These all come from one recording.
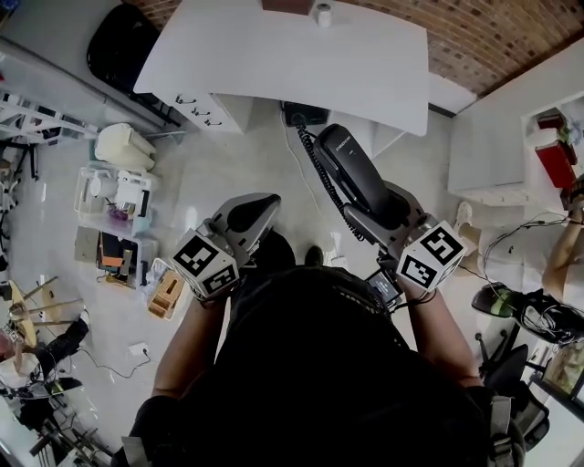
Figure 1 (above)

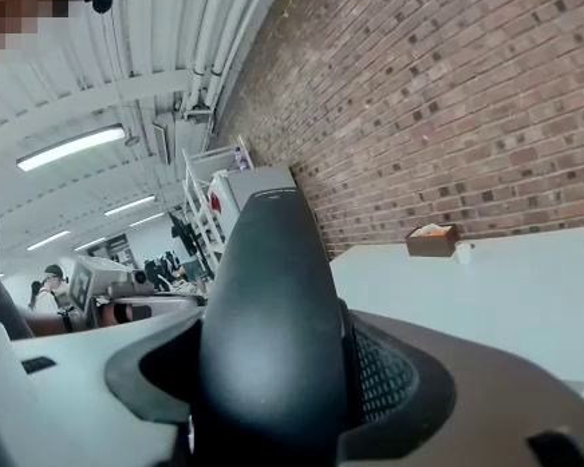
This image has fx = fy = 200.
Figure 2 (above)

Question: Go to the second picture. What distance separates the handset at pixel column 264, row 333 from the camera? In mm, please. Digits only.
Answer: 84

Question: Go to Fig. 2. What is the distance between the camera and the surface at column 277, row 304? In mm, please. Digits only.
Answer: 92

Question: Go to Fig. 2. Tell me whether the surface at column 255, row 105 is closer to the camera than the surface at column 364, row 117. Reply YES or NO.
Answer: NO.

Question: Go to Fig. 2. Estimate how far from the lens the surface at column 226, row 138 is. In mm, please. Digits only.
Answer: 2420

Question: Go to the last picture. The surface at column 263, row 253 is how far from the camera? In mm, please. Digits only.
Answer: 108

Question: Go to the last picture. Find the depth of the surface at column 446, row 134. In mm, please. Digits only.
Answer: 666

